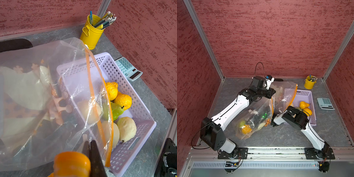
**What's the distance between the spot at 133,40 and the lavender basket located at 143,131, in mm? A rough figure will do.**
492

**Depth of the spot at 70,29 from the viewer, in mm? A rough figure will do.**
546

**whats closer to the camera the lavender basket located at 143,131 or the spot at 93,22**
lavender basket located at 143,131

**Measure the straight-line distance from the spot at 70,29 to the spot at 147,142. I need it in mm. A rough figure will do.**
627

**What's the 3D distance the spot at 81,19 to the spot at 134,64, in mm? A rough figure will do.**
421

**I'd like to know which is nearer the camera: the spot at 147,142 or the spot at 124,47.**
spot at 147,142

